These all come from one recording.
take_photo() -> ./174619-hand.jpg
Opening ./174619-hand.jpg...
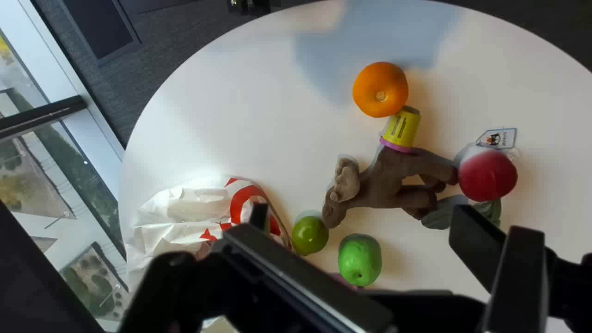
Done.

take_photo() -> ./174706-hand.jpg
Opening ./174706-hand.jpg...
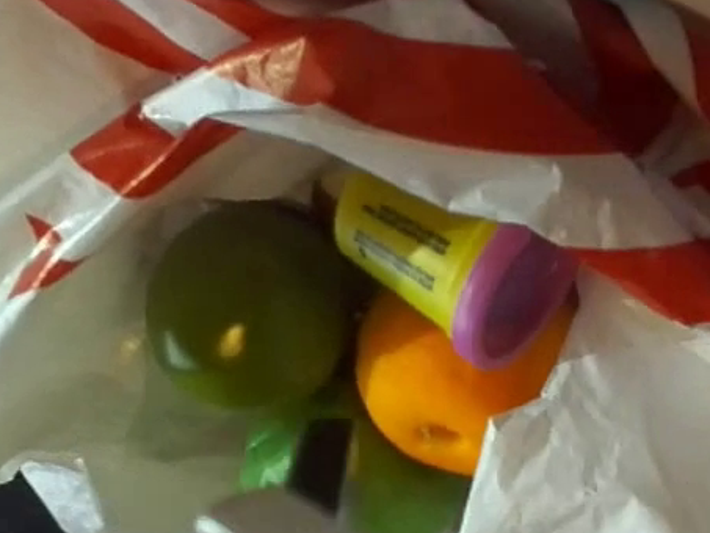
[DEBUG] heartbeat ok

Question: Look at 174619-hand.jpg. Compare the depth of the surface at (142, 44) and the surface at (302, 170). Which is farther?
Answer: The surface at (142, 44)

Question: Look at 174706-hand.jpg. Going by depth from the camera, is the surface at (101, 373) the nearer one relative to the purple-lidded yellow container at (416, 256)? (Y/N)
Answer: N

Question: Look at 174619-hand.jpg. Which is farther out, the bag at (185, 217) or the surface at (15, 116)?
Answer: The surface at (15, 116)

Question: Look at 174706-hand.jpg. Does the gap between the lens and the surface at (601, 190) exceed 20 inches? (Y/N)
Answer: N

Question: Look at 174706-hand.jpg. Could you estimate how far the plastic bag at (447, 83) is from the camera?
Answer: ~9.3 inches

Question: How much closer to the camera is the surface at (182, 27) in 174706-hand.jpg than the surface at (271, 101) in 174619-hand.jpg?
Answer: 10.7 inches

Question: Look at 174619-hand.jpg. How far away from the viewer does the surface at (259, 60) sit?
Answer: ~20.9 inches

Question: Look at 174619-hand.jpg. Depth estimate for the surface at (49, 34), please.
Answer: ~59.5 inches

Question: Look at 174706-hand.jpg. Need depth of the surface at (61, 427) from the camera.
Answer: ~14.9 inches

